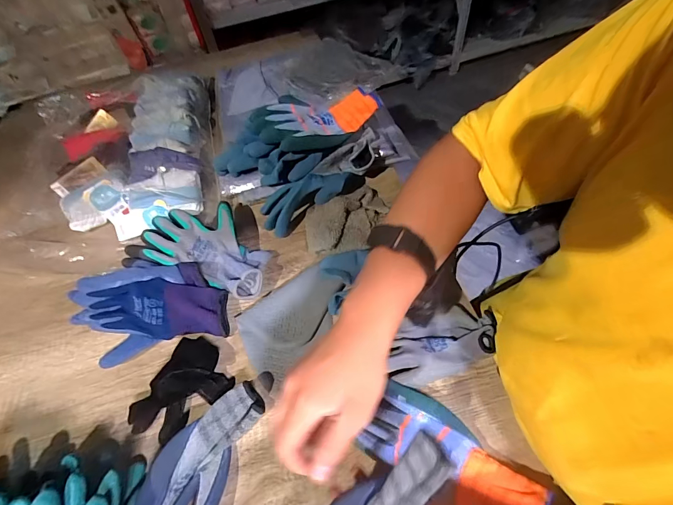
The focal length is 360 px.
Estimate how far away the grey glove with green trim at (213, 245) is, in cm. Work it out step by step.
Edge pixels: (142, 232), (264, 283)
Real size ≈ 20.3 cm
Size in the image = √((264 - 142)² + (283 - 232)²) = 132 px
Depth = focal length · real size / size in the image = 360 · 20.3 / 132 = 55.4 cm
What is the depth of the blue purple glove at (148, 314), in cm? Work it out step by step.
Edge pixels: (77, 324), (215, 288)
Real size ≈ 19.9 cm
Size in the image = √((215 - 77)² + (324 - 288)²) = 143 px
Depth = focal length · real size / size in the image = 360 · 19.9 / 143 = 50.1 cm
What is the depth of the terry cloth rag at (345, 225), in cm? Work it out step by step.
Edge pixels: (306, 242), (388, 208)
Real size ≈ 14.3 cm
Size in the image = √((388 - 306)² + (242 - 208)²) = 89 px
Depth = focal length · real size / size in the image = 360 · 14.3 / 89 = 57.8 cm
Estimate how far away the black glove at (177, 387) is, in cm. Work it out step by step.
Edge pixels: (129, 424), (218, 348)
Real size ≈ 14.6 cm
Size in the image = √((218 - 129)² + (424 - 348)²) = 117 px
Depth = focal length · real size / size in the image = 360 · 14.6 / 117 = 44.9 cm
